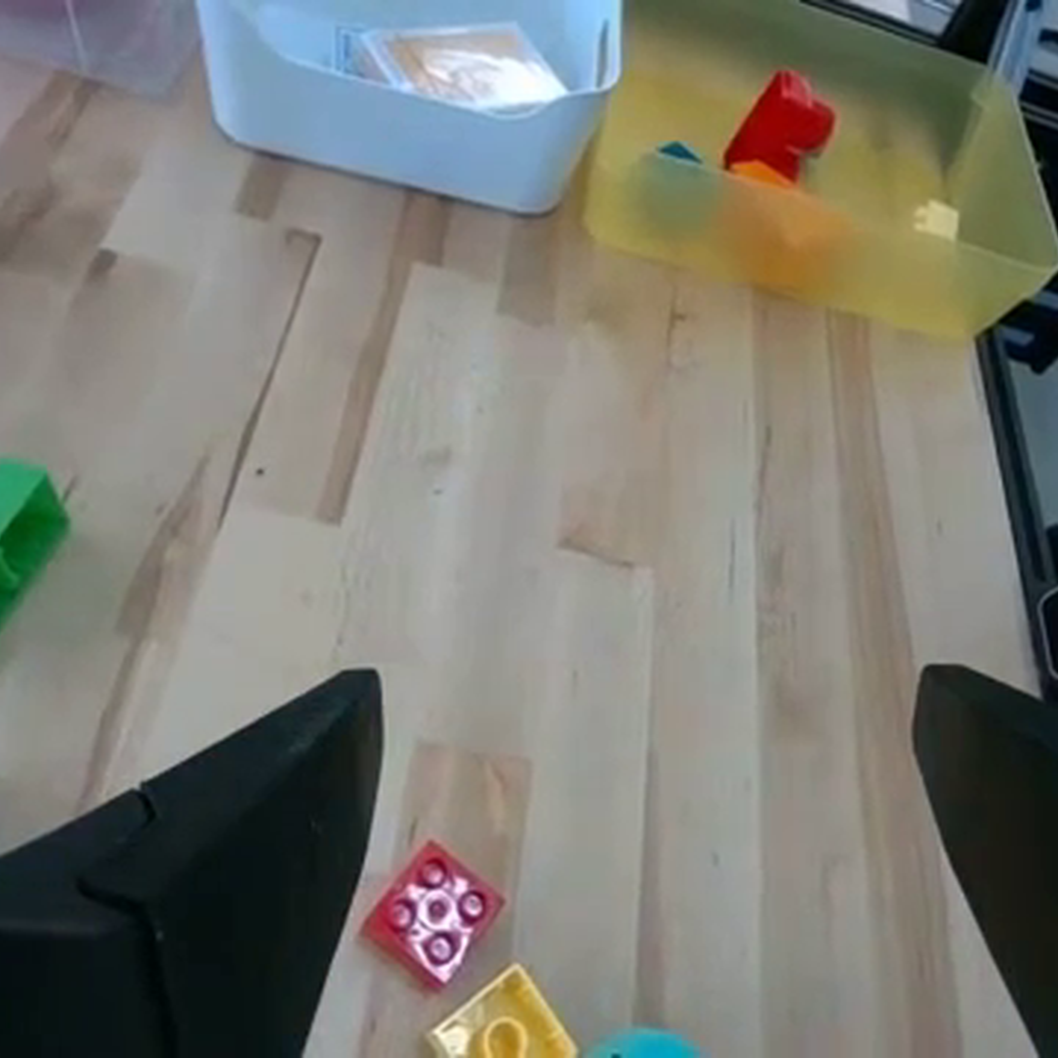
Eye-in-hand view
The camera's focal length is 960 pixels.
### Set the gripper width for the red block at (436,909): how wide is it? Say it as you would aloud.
thirty-two millimetres

